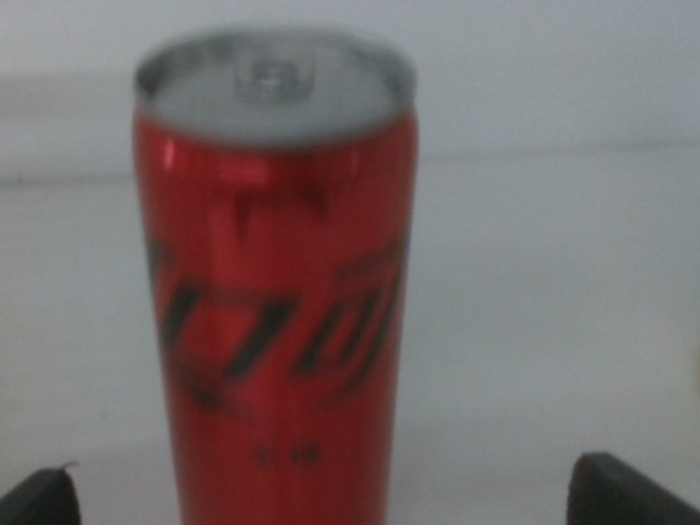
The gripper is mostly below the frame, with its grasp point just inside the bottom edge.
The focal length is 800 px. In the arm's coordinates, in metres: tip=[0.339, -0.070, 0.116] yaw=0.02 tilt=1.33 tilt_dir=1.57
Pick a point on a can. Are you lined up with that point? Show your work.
Can: at (274, 317)
Going straight down, the gripper lands: below the picture
Gap right in the picture: about -0.008 m
Gap up in the picture: about 0.040 m
Picture right, in the arm's axes = (cos(yaw), sin(yaw)) = (cos(0.02), sin(0.02)) = (1.000, 0.020)
Picture up, in the arm's axes = (-sin(yaw), cos(yaw)) = (-0.020, 1.000)
Move = gap right * picture right + gap up * picture up = -0.008 * (1.000, 0.020) + 0.040 * (-0.020, 1.000) = (-0.009, 0.040) m
New position = tip + move = (0.339, -0.070) + (-0.009, 0.040) = (0.330, -0.030) m
Distance to move = sqrt((-0.009)^2 + 0.040^2) = 0.041 m
Lined up (within 0.02 m)? 0.041 >= 0.02, so no
